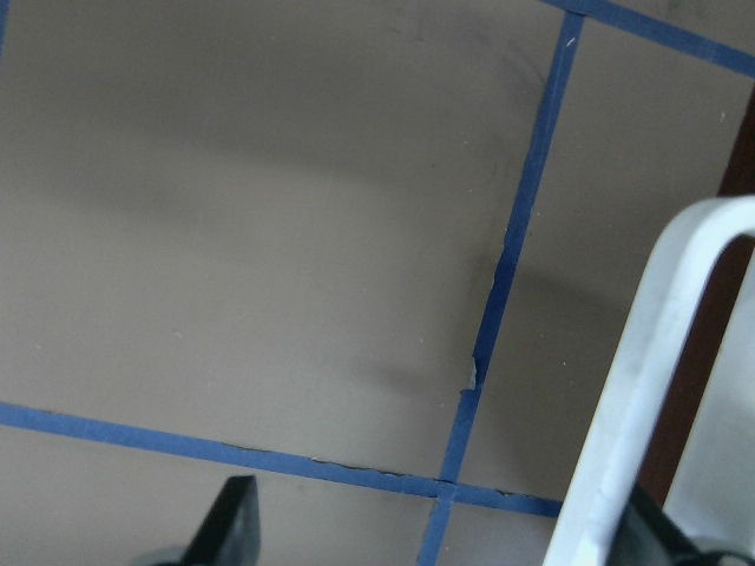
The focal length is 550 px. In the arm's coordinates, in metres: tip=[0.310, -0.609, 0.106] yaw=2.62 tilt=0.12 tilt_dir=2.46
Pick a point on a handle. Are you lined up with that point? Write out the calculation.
Handle: at (661, 390)
Spot straight below the gripper: (380, 381)
Gap right in the picture ~ 0.059 m
Gap up in the picture ~ 0.032 m
Picture right, in the arm's axes = (cos(yaw), sin(yaw)) = (cos(2.62), sin(2.62)) = (-0.867, 0.498)
Picture up, in the arm's axes = (-sin(yaw), cos(yaw)) = (-0.498, -0.867)
Move = gap right * picture right + gap up * picture up = 0.059 * (-0.867, 0.498) + 0.032 * (-0.498, -0.867) = (-0.067, 0.002) m
Target = tip + move = (0.310, -0.609) + (-0.067, 0.002) = (0.243, -0.607) m
Length of the move = sqrt((-0.067)**2 + 0.002**2) = 0.067 m
Lined up (within 0.02 m)? 0.067 >= 0.02, so no
